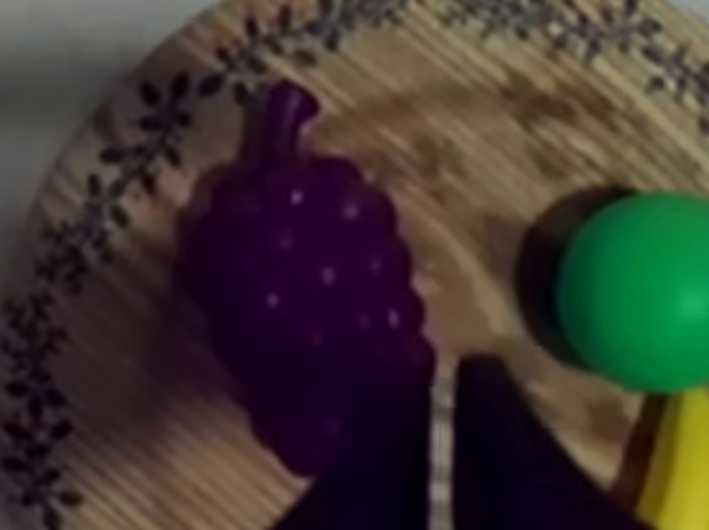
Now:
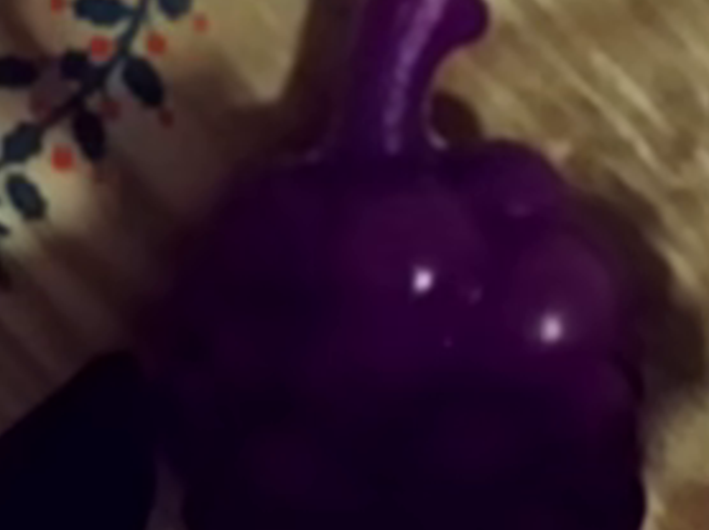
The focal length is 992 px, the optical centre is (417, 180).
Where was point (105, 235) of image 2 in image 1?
[159, 231]
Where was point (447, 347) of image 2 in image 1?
[309, 217]
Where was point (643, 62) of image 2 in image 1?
[406, 129]
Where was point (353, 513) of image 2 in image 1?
[280, 294]
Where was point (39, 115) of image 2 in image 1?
[124, 175]
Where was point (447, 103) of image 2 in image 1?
[312, 157]
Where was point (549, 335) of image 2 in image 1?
[348, 210]
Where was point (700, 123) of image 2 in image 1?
[439, 156]
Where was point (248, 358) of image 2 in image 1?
[233, 238]
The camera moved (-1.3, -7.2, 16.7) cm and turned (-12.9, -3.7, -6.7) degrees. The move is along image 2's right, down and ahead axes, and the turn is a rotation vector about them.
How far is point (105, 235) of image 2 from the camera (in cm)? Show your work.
Match in image 1: (159, 231)
Lens distortion: too large to triangulate
Depth ≈ 14.8 cm
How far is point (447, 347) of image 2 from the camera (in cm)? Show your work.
Match in image 1: (309, 217)
Lens distortion: small
Corrected for the turn = (309, 217) rotated by (12.9, 3.7, 6.7) degrees = (382, -17)
Parallax in y = -17 - 347 = -364 px
Pixels from centre = -17 - 180 = -197 px
Depth = (focal length · move down - pixels from centre · move ahead) / parallax = (992 · (-7.2) - (-197) · 16.7) / (-364) = (-7142.4 - (-3289.9)) / (-364) = -3852.5 / (-364) = 10.6 cm
